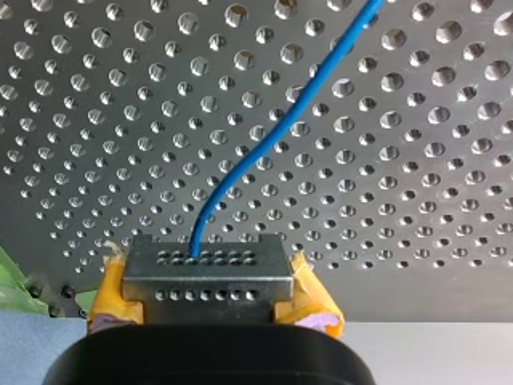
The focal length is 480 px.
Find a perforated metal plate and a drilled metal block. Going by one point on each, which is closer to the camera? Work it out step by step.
Perforated metal plate: at (85, 108), depth ≈ 24.6 cm
Drilled metal block: at (222, 286), depth ≈ 11.4 cm
Comparison: 11.4 < 24.6
Answer: drilled metal block
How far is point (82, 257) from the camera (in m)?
0.350
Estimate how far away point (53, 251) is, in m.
0.349
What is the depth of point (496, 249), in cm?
28.1
